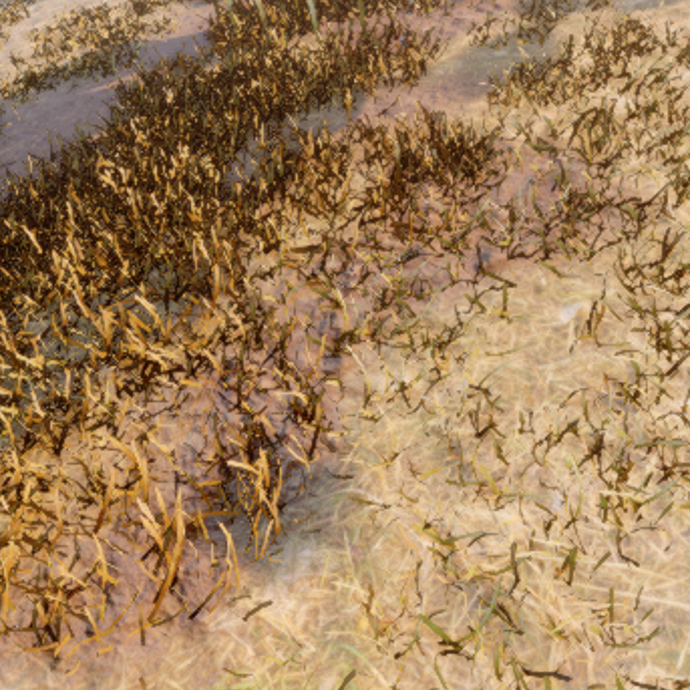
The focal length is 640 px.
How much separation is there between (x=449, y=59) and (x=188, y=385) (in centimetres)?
589

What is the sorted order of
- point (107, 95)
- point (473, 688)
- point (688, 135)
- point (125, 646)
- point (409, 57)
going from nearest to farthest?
point (473, 688) → point (125, 646) → point (688, 135) → point (409, 57) → point (107, 95)

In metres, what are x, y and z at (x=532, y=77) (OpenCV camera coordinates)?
(2.28, -3.28, 7.50)

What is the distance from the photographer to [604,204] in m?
5.40

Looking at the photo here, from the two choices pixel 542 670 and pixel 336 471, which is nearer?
pixel 542 670

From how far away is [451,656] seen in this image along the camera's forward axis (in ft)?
11.6

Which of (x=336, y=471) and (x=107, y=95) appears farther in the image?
(x=107, y=95)

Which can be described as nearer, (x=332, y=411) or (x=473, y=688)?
(x=473, y=688)

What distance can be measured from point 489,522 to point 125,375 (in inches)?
122

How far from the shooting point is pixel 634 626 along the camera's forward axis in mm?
3332

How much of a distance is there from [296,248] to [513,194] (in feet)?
6.89

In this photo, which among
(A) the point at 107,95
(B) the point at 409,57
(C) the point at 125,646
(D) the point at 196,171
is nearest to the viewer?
(C) the point at 125,646

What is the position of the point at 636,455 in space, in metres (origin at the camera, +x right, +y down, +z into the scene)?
(1.81, 0.67, 4.04)

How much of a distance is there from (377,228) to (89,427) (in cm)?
284

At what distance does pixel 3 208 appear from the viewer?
7783mm

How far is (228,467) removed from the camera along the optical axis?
14.7 ft

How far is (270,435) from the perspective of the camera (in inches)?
186

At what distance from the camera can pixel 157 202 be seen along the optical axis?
670 cm

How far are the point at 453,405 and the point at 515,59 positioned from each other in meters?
5.53

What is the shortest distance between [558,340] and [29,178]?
6.22 m

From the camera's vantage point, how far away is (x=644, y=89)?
6.76m

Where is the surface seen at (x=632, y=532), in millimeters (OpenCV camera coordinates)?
(1613, 1028, 3688)

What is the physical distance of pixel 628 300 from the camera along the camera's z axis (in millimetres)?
4532
